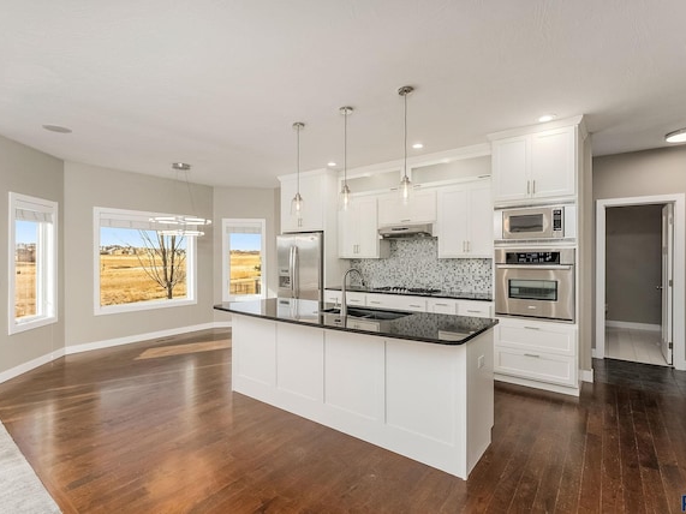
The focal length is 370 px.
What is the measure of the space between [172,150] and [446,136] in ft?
11.3

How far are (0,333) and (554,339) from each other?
6089 millimetres

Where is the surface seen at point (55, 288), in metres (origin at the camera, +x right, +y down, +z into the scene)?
(-4.00, 0.44, 5.18)

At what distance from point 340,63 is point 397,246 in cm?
331

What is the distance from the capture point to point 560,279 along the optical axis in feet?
12.1

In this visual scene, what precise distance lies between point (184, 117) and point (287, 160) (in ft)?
5.84

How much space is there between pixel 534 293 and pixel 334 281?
287cm

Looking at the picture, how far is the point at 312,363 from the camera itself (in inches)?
124

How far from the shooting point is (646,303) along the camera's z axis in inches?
261

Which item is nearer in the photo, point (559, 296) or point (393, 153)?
point (559, 296)

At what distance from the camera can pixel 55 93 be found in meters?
3.13

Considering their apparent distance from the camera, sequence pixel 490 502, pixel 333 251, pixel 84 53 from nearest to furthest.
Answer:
pixel 490 502, pixel 84 53, pixel 333 251

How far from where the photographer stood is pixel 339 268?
5885 mm

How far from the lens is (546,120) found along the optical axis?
3641 millimetres

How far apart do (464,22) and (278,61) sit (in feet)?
4.13

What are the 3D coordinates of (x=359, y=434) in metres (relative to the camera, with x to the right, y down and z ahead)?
(0.13, 1.37, 2.82)

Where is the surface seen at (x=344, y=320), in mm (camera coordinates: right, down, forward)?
(12, 498, 2881)

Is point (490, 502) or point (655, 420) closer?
point (490, 502)

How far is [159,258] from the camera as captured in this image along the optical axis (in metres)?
6.56

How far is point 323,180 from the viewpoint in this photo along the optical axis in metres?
5.72

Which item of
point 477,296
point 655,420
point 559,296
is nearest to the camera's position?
point 655,420

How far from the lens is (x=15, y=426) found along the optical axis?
3101 millimetres

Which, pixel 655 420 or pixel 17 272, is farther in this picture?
pixel 17 272
